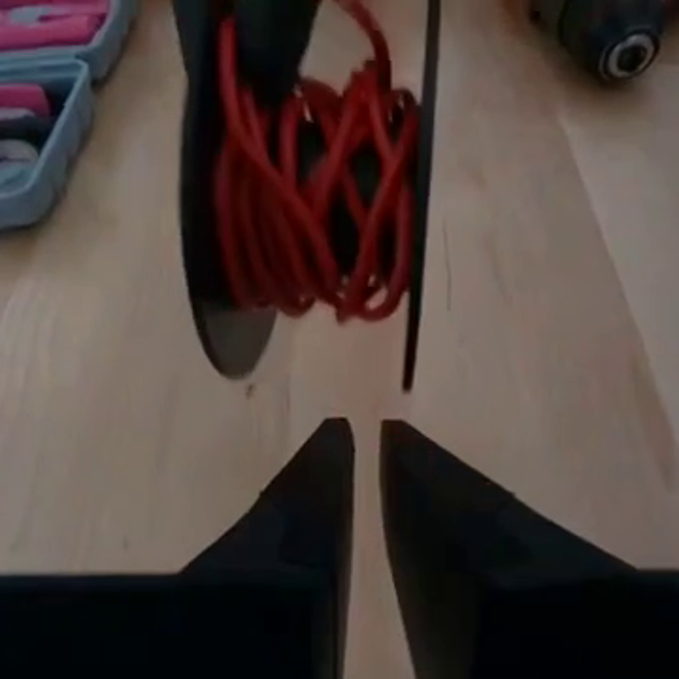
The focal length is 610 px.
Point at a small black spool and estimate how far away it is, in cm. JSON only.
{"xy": [274, 49], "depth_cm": 9.4}
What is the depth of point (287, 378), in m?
0.230
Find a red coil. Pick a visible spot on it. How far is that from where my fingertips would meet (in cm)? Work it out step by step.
Where the fingertips would meet: pixel (370, 451), depth ≈ 11.0 cm
Red coil: pixel (285, 276), depth ≈ 10.4 cm
Forward = object depth − fingertip depth = 10.4 − 11.0 = -0.6 cm
Right of the fingertips ≈ -1.5 cm
Down from the fingertips ≈ -3.1 cm
Straight-line distance = √(forward² + right² + down²) = √((-0.6)² + (-1.5)² + (-3.1)²) = 3.5 cm
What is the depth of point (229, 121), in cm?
9.6
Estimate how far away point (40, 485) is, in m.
0.211
